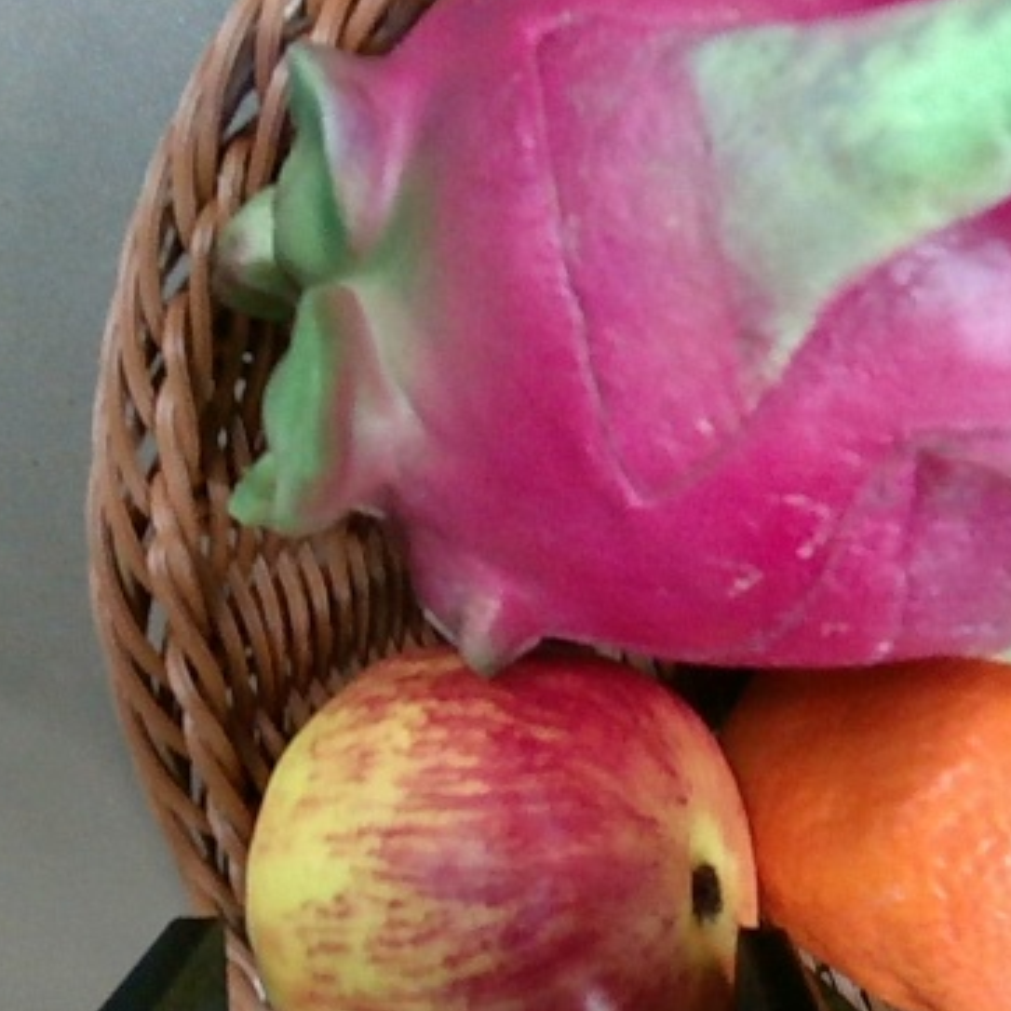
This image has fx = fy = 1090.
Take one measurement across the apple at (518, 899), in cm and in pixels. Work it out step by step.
Real size ≈ 7.1 cm
Edges: (248, 882), (758, 915)
Apparent size = √((758 − 248)² + (915 − 882)²) = 511 px
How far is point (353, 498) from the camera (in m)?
0.12
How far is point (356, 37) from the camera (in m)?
0.13
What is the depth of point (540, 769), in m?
0.14
